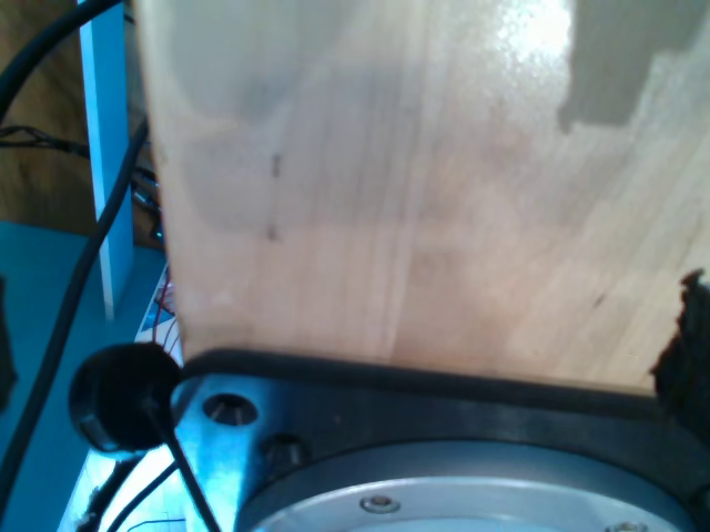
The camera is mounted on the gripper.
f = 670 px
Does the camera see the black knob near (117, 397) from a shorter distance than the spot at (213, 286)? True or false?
False.
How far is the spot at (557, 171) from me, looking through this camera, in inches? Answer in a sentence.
The spot at (557, 171) appears at a camera distance of 4.1 inches.
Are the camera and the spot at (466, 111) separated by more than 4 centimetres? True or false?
True.
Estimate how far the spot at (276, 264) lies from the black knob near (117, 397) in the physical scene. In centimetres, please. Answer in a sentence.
A string stretched from the black knob near (117, 397) to the spot at (276, 264) would measure 5.5 centimetres.
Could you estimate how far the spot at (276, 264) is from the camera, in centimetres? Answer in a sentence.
The spot at (276, 264) appears at a camera distance of 12.2 centimetres.
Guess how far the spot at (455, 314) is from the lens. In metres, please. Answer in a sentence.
In camera coordinates, the spot at (455, 314) has a depth of 0.128 metres.
